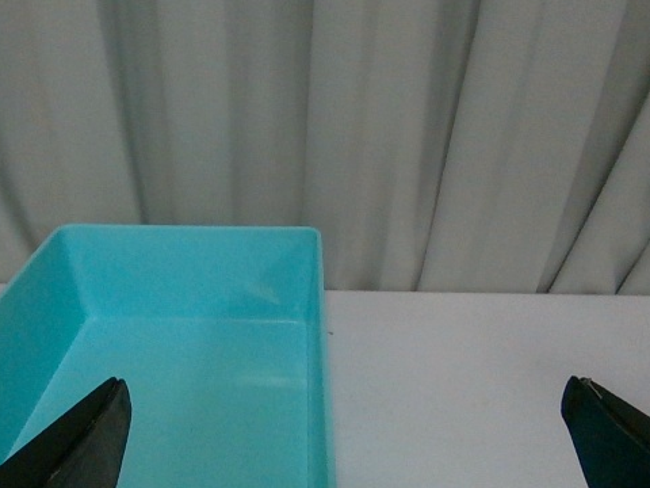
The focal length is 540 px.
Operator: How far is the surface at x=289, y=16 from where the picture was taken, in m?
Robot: 0.446 m.
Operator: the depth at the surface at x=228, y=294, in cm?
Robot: 51.3 cm.
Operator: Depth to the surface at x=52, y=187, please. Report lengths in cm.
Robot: 51.3 cm.
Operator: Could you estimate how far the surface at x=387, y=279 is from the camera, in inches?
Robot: 23.3 in.
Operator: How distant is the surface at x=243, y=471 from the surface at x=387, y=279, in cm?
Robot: 27.9 cm.
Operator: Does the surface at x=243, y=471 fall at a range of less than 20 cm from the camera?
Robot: No.
